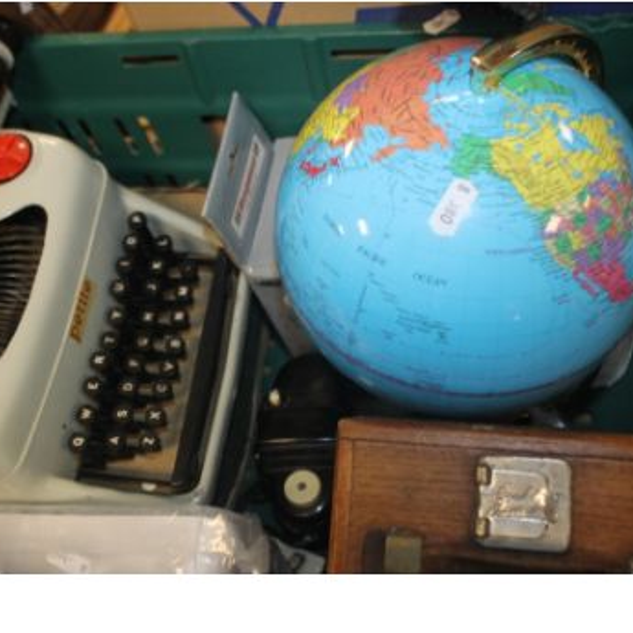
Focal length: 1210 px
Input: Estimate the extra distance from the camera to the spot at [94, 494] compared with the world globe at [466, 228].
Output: 0.211 meters
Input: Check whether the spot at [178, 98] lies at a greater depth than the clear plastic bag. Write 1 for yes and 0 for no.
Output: 1
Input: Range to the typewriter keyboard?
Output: 1.000 meters
